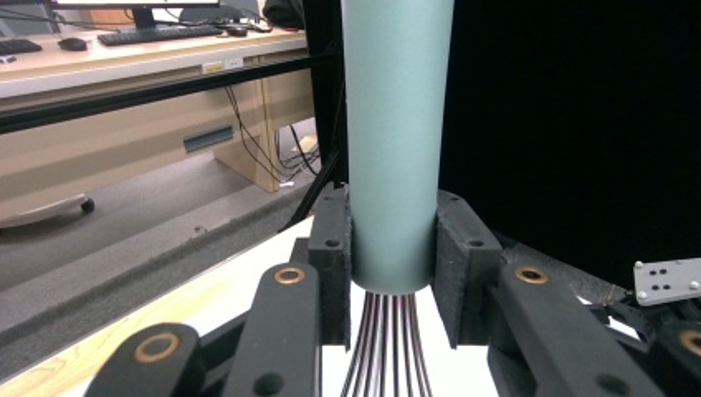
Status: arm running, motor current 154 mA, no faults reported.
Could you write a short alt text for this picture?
A black gripper holds an object by its pale green handle, with thin metal wires extending below it.
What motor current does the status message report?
154 mA
The point at 139,260 is it farther from camera than the handle near 392,149? (yes/no)
yes
Please report the distance between the lens and the point at 194,189. I need it in m.
That's 1.91 m.
Give the depth of the point at 78,85 relative to the camera. I need it in m.
Maybe 1.10 m.
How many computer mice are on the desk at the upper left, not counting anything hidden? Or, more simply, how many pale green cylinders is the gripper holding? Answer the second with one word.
One
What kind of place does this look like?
It looks like an office or lab with computer desks and a grey floor.
